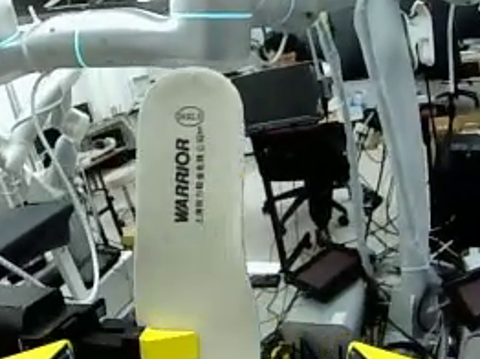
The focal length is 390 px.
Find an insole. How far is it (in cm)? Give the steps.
Position in the image: (191, 140)
Edges: (137, 250), (243, 242)
Size in the image = √((243 - 137)² + (250 - 242)²) = 106 px
Actual size ≈ 6.9 cm
Depth = focal length · actual size / size in the image = 390 · 6.9 / 106 = 25.4 cm
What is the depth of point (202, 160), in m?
0.24
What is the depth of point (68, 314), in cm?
26.7
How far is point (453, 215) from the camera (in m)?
1.23
